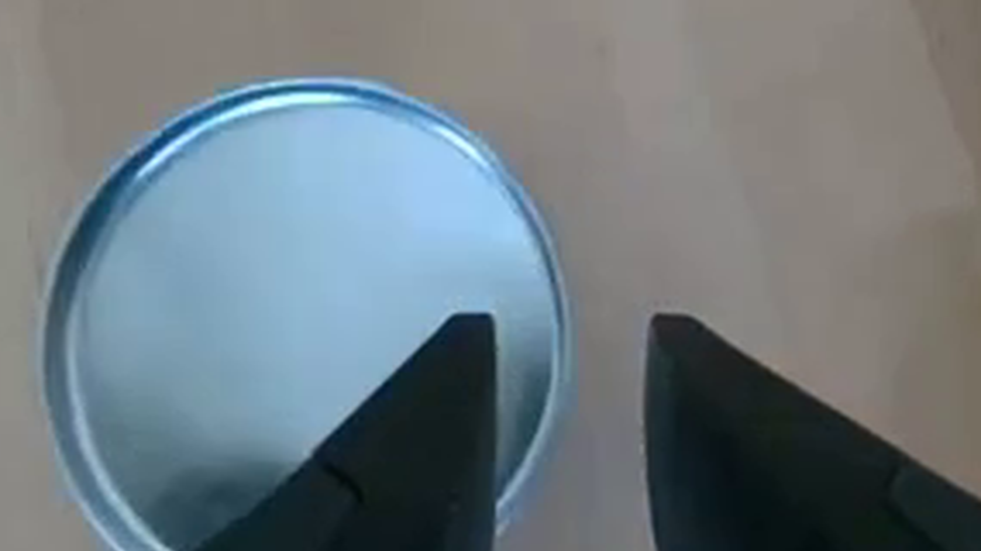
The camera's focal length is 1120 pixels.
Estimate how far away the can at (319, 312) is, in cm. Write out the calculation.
Actual span ≈ 6.7 cm
Opposite edges: (41, 353), (558, 278)
Apparent span = √((558 − 41)² + (353 − 278)²) = 522 px
Distance = focal length × actual span ÷ apparent span = 1120 × 6.7 ÷ 522 = 14.4 cm
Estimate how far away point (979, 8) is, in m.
0.239
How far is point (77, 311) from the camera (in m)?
0.145
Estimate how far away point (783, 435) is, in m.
0.081
